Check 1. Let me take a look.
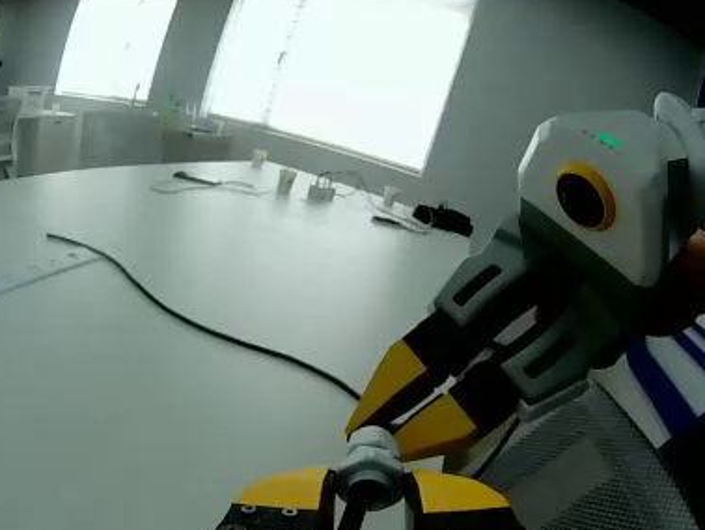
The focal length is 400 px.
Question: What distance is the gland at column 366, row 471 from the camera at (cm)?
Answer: 10.0

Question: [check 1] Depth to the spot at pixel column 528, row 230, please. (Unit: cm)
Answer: 17.8

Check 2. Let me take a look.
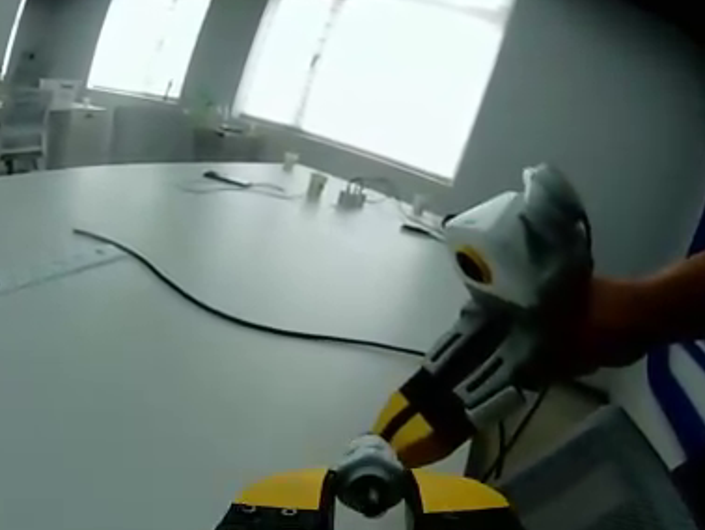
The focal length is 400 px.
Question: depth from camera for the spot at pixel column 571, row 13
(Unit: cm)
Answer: 183.1

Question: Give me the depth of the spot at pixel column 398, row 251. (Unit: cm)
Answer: 109.6

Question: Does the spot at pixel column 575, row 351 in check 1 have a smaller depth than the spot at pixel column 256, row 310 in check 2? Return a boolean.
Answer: true

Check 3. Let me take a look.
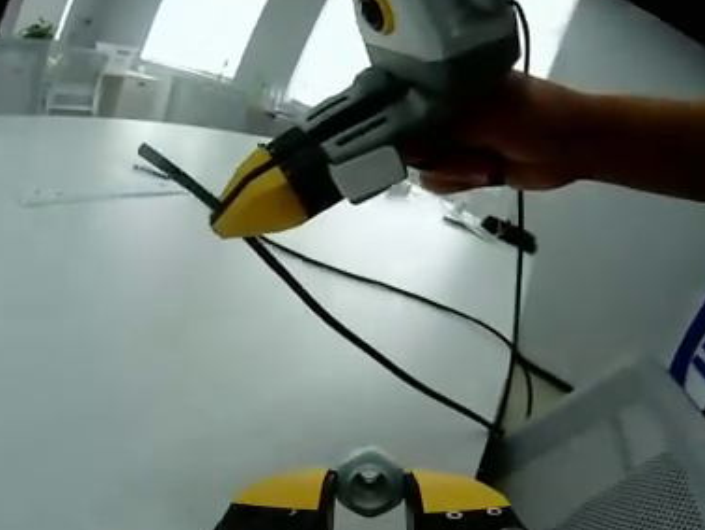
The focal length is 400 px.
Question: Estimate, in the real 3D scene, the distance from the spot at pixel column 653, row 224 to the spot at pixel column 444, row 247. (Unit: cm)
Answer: 178.7

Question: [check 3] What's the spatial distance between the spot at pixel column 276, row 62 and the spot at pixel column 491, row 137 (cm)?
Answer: 334.2

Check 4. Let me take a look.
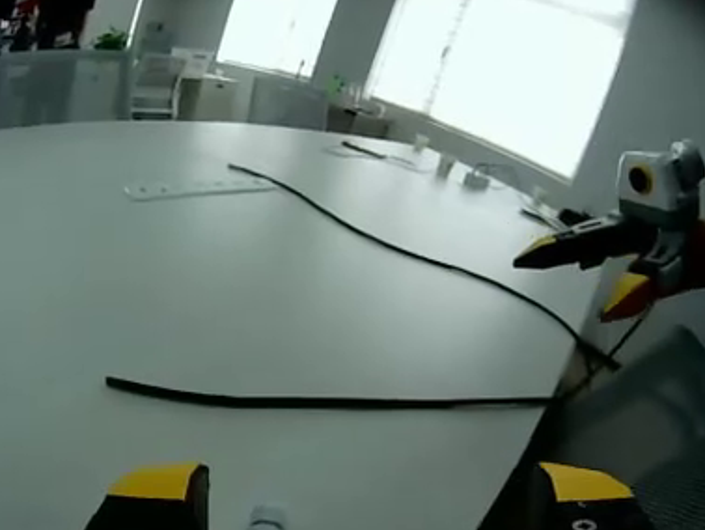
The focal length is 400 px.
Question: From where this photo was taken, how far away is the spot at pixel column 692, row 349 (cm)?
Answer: 24.6

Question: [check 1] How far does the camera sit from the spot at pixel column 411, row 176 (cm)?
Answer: 243.9

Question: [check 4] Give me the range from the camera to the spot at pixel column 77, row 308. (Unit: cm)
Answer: 29.3

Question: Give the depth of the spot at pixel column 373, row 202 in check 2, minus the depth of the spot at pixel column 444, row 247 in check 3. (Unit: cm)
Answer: 71.7

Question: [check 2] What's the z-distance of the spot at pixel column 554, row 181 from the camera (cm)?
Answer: 19.5

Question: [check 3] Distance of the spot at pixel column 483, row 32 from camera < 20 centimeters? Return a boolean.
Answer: true

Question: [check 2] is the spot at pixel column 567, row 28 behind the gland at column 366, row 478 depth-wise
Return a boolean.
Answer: true

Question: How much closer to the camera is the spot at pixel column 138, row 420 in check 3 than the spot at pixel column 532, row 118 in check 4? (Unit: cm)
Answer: 209.9

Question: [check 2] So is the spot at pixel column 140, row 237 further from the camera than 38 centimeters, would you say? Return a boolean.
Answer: true

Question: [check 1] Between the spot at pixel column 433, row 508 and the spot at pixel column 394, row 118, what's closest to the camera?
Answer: spot at pixel column 433, row 508

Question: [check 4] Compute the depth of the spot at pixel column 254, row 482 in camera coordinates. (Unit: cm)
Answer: 21.6

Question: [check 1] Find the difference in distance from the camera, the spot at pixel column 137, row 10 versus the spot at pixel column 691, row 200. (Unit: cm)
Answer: 268.8

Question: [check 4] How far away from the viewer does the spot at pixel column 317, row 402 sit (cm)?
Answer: 29.5

